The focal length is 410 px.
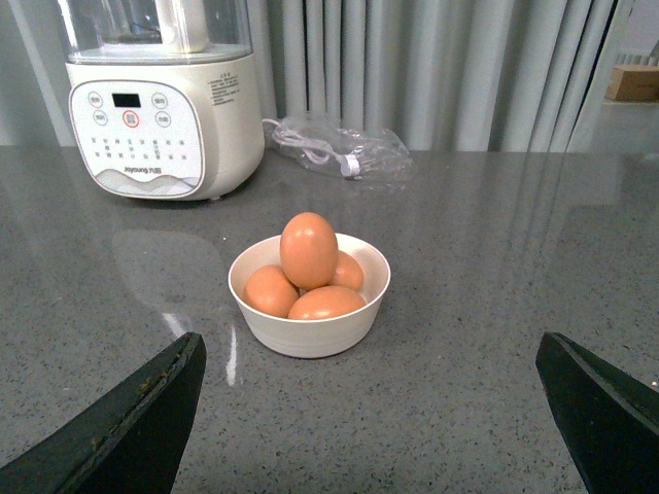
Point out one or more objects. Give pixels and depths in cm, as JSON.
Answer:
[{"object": "bowl", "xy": [310, 330], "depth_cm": 26.2}]

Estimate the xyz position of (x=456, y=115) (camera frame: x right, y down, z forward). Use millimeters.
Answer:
(219, -237, 710)

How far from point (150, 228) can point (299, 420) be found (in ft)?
1.033

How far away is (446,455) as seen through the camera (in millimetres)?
225

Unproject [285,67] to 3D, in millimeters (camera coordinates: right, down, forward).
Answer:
(-72, -296, 654)

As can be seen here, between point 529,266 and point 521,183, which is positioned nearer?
point 529,266

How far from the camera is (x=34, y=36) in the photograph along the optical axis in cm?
66.1

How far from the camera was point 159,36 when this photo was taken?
458mm

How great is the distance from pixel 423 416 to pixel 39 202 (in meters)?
0.554

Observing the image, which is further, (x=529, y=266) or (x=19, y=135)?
(x=19, y=135)

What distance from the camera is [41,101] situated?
0.753 m

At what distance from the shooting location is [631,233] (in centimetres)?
45.0

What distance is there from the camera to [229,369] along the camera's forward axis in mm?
281

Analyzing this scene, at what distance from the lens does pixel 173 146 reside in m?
0.449

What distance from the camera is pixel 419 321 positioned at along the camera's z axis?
1.062ft

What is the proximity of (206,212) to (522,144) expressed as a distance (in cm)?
54.8

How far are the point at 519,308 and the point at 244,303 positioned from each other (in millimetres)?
222
